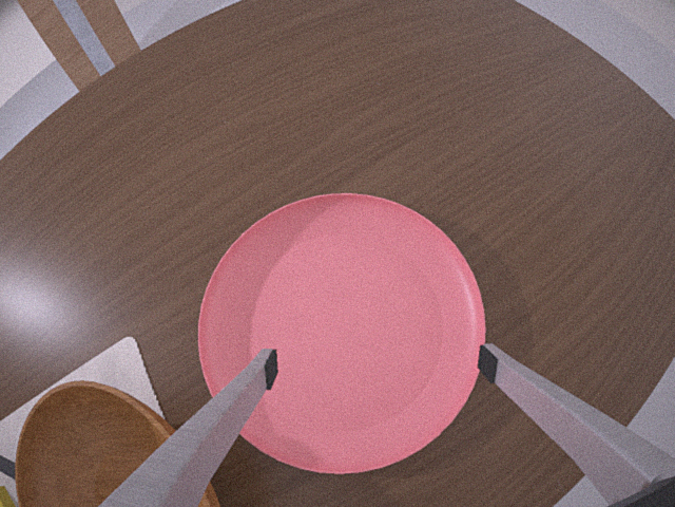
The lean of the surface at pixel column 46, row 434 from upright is 28°.
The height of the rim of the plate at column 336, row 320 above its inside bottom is 2 centimetres.
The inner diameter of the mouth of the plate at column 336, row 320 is 25 centimetres.
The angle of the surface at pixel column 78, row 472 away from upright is 57°.
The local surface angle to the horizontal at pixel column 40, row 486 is 60°.
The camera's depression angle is 65°.
